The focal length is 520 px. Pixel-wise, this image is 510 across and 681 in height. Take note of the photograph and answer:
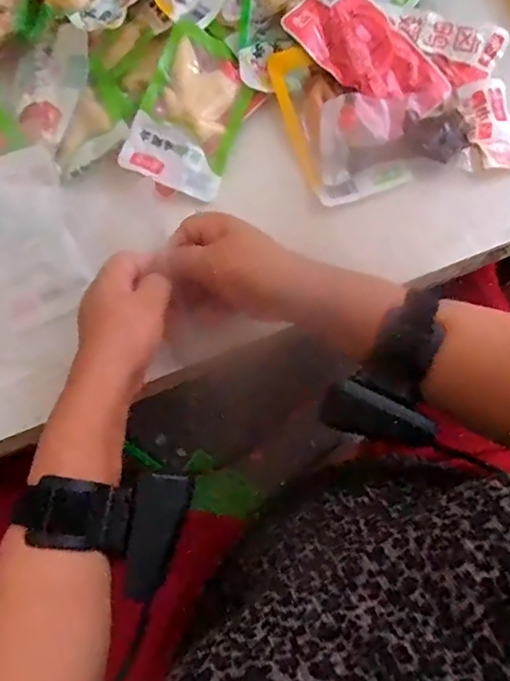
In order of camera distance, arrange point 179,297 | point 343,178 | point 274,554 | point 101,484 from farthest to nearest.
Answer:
point 343,178, point 179,297, point 274,554, point 101,484

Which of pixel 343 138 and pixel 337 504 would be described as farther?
pixel 343 138

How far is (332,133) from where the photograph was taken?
42.7 centimetres

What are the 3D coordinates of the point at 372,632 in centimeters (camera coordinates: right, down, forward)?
(4.3, 10.8, 19.2)

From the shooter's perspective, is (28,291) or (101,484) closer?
(101,484)

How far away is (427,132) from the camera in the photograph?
421 mm

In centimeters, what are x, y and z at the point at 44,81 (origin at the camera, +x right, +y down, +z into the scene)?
(-18.3, -22.5, 45.0)

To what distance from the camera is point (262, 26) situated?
0.442m

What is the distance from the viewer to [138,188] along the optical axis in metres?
0.427

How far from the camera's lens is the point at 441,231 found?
0.422 metres

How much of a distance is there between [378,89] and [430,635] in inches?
15.94

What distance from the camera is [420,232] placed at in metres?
0.424

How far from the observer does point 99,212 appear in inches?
16.50

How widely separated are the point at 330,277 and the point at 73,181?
237 millimetres

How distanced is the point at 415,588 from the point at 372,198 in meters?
0.309

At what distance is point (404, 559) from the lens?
21.4cm

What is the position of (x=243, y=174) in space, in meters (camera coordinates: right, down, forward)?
(-0.010, -0.139, 0.434)

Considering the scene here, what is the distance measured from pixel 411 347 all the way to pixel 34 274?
0.290 m

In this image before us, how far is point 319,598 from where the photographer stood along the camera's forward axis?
21.5cm

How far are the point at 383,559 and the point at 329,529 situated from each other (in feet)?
0.285

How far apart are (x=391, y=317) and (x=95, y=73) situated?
1.102ft

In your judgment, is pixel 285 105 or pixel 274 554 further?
pixel 285 105

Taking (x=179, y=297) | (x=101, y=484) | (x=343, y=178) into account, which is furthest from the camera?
(x=343, y=178)
